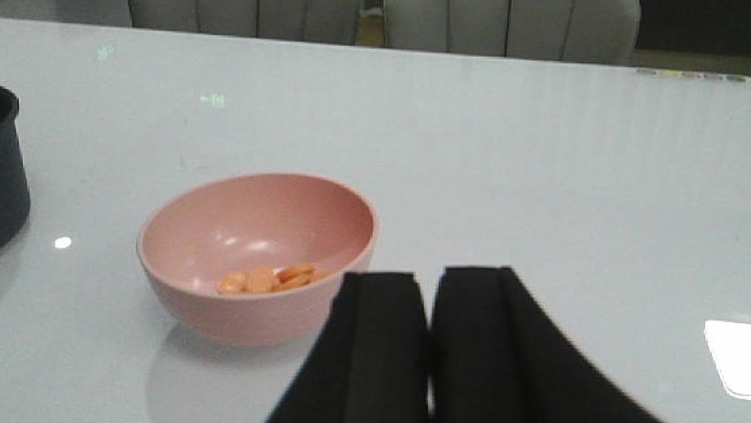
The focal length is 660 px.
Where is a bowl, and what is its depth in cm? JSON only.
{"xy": [275, 221], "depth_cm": 44.5}
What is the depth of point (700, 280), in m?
0.456
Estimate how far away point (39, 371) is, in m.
0.354
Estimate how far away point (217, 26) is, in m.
1.437
